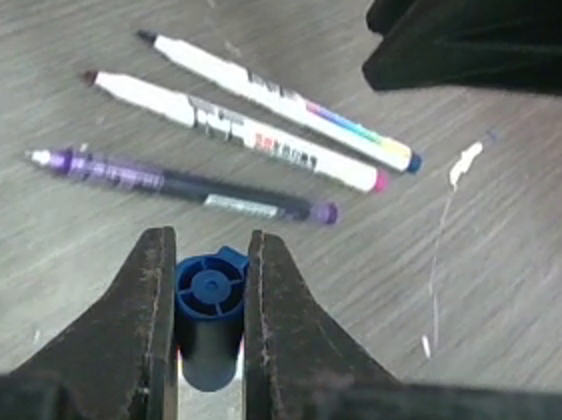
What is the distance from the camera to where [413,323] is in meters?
0.33

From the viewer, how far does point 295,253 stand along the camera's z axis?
0.985ft

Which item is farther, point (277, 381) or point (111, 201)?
point (111, 201)

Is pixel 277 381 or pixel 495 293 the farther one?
pixel 495 293

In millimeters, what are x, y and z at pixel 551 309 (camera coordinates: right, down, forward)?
(128, 46, 387)

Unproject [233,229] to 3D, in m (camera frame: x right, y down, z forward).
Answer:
(-0.018, 0.007, 0.286)

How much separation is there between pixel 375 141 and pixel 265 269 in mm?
212

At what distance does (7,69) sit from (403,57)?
12.9cm

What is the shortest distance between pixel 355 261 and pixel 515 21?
119mm

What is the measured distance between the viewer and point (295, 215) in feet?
0.97

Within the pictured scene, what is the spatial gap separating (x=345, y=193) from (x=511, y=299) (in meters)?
0.10

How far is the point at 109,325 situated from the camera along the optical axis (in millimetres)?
97

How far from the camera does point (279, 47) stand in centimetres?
31.6

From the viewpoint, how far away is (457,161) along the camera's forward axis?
0.37m

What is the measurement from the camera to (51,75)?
254mm

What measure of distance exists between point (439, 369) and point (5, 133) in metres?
0.20

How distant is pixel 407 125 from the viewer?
13.95 inches

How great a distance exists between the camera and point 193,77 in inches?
11.32

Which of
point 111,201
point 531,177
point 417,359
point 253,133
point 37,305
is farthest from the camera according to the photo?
point 531,177

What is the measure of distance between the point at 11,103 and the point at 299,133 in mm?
116

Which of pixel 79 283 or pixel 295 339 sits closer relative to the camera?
pixel 295 339

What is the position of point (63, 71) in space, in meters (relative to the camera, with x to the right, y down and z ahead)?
(-0.073, -0.047, 0.256)

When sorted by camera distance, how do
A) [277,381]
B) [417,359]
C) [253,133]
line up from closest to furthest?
1. [277,381]
2. [253,133]
3. [417,359]
